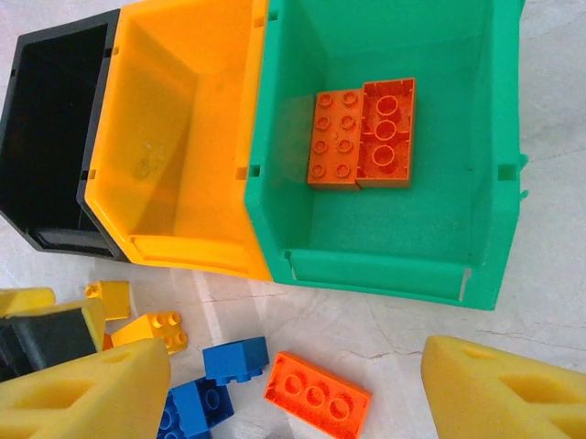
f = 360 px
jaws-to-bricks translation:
Right by 1.6 cm; down by 12.5 cm; forward by 8.5 cm
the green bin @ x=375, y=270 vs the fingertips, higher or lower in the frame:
Higher
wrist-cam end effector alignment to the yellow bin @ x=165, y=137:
Left by 10.0 cm; up by 0.6 cm
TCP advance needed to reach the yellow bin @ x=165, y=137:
21.5 cm
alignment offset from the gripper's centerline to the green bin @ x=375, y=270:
Right by 4.4 cm; down by 3.4 cm
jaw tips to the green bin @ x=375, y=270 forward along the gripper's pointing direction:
9.0 cm
